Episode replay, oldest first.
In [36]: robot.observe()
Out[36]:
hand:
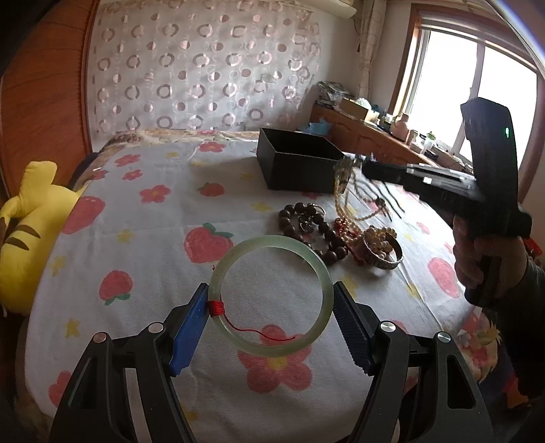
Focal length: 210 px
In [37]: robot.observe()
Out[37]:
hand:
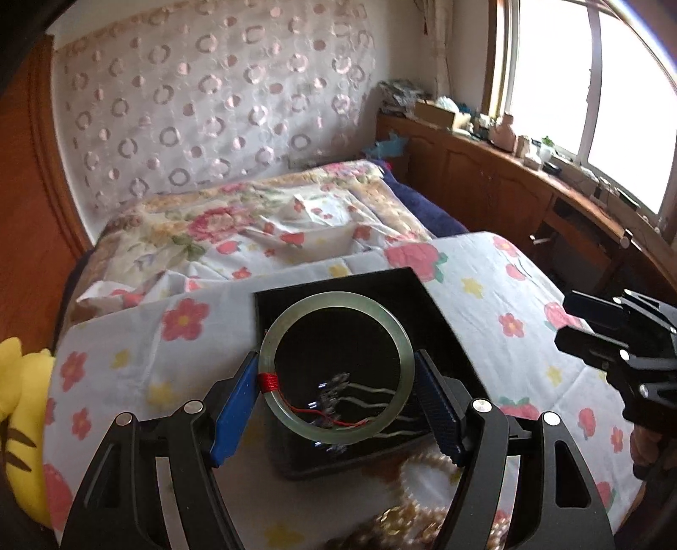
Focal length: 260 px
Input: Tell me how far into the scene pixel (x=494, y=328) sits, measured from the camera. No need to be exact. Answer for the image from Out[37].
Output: 0.2 meters
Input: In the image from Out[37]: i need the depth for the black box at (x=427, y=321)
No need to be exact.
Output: 0.2 meters
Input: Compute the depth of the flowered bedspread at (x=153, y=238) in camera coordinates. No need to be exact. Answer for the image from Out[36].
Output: 0.2 meters
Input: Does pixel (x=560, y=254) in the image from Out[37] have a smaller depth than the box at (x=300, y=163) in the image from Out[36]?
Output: Nope
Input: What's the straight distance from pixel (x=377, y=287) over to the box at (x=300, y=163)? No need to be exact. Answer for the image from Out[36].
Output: 0.2 meters
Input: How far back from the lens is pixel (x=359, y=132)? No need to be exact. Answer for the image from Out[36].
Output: 1.6 meters
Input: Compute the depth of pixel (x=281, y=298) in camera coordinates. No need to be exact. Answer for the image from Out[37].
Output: 0.2 meters
